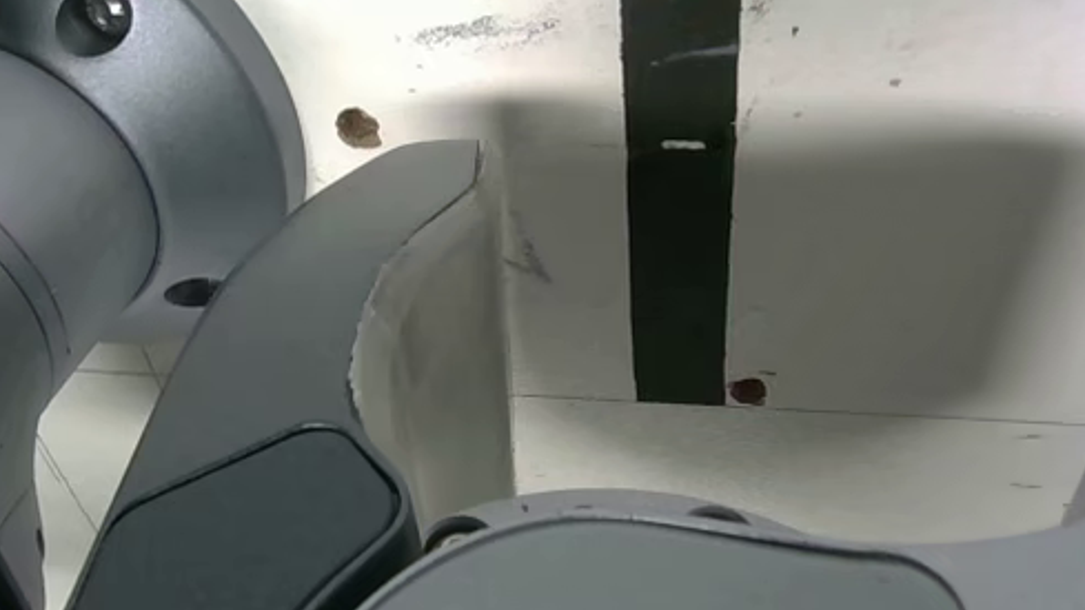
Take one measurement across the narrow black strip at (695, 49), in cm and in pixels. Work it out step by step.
Physical size ≈ 1.9 cm
Edge pixels: (622, 49), (735, 49)
Apparent size = 735 − 622 = 113 px
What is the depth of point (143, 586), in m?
0.064
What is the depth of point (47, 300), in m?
0.133
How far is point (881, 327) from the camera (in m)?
0.177
